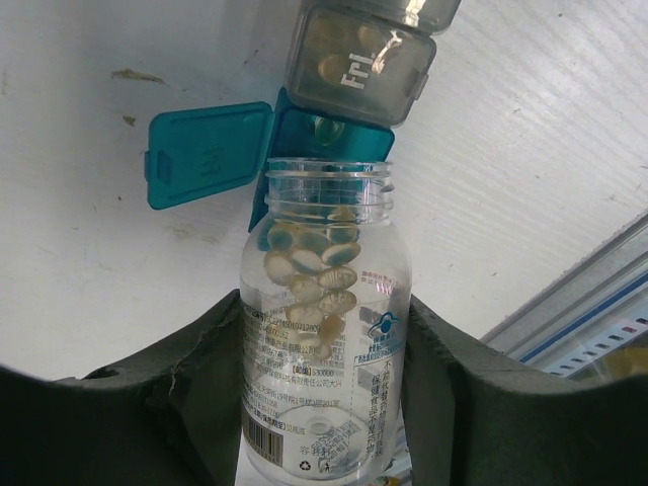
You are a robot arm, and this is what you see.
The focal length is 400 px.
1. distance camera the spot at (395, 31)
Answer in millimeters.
107 millimeters.
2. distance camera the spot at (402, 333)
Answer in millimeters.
112 millimeters.
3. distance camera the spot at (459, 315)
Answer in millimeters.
242 millimeters.
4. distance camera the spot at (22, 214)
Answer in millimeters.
158 millimeters.
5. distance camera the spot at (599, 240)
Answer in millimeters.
209 millimeters.
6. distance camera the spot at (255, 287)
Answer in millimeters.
107 millimeters.
